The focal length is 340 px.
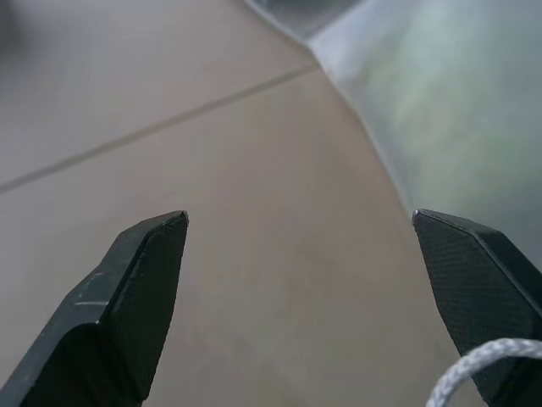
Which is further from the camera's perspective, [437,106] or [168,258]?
[437,106]

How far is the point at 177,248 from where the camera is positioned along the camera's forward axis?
0.087 m

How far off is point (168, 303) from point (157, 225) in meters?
0.019

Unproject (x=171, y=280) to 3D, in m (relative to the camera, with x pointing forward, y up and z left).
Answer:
(0.080, -0.018, 0.024)

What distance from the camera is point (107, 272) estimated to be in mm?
65

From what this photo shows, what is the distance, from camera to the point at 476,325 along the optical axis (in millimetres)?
70

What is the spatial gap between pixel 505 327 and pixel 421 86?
19.7 centimetres

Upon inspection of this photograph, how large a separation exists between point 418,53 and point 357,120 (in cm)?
8.3

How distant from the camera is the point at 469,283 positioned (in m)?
0.073

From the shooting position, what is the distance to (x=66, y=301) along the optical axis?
0.199 ft

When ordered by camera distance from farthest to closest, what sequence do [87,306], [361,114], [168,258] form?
1. [361,114]
2. [168,258]
3. [87,306]

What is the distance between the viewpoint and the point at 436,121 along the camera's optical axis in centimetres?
21.0

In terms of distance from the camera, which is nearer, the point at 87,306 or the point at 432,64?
the point at 87,306

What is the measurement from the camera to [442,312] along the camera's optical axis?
8.5cm

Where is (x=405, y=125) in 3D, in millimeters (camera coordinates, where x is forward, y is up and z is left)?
(202, 49, -82)

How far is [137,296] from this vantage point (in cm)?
6.6

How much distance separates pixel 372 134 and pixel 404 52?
84 millimetres

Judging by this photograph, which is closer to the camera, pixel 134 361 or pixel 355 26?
pixel 134 361

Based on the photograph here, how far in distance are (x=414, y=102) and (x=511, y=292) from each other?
18.0 cm

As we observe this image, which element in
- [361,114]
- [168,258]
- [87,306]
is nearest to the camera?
[87,306]

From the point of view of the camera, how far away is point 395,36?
237mm

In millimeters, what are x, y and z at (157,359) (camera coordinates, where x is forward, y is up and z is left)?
(72, -33, 24)

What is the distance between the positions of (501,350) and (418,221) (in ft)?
0.150
